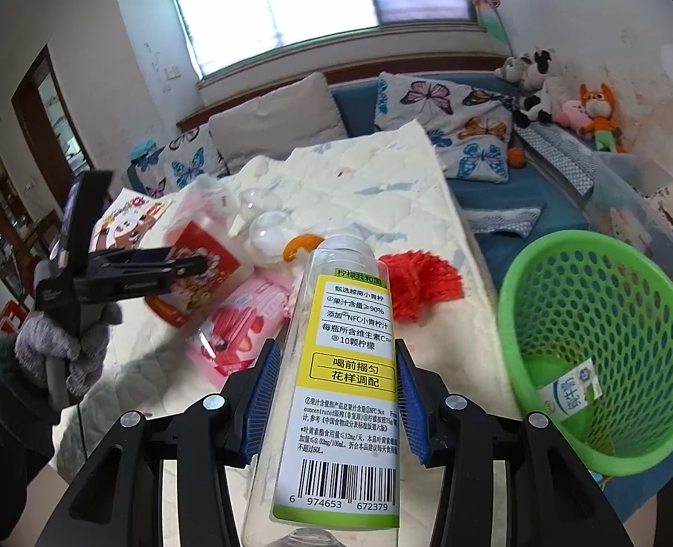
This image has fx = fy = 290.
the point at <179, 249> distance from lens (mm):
259
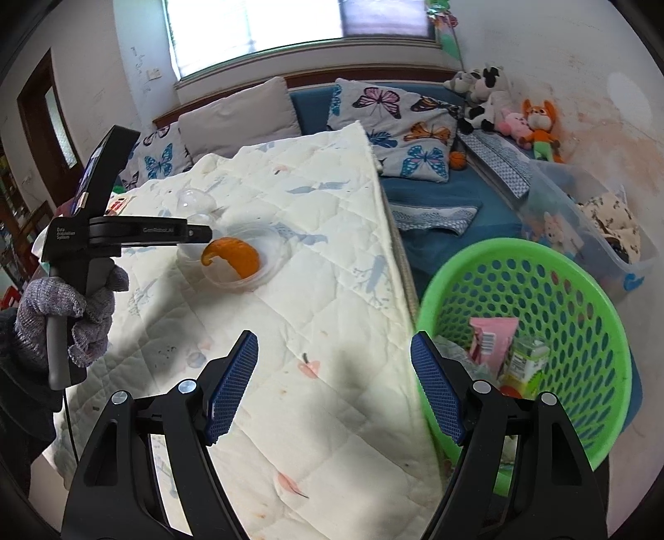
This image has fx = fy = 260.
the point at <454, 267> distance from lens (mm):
225
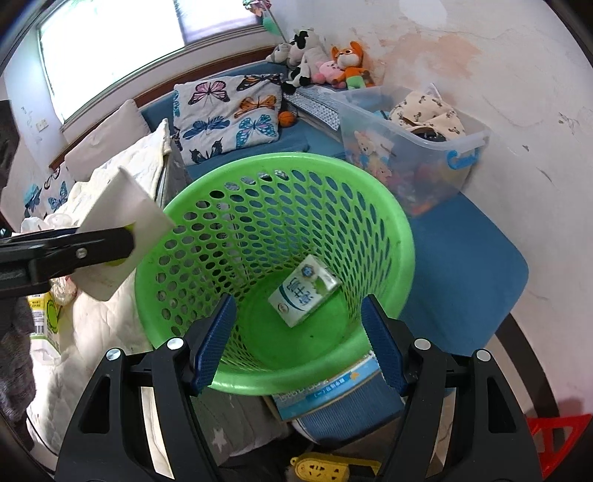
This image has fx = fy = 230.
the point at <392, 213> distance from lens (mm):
195
